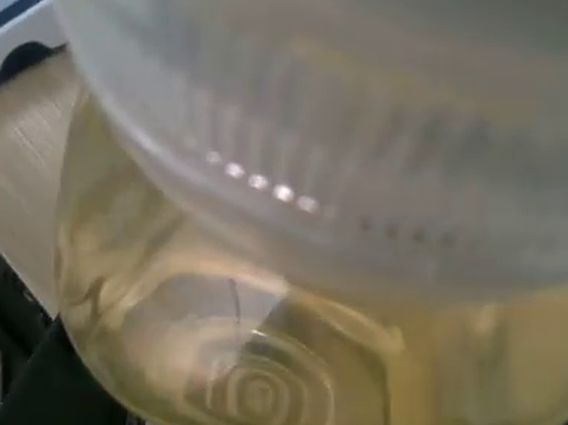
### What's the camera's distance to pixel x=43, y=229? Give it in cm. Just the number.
38.2

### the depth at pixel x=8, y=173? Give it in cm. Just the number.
38.6

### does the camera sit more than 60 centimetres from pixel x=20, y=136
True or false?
false

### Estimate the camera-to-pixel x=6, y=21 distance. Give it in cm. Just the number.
35.7

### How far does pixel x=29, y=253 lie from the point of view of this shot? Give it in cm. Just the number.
37.1

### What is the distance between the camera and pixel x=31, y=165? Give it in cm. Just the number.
39.5

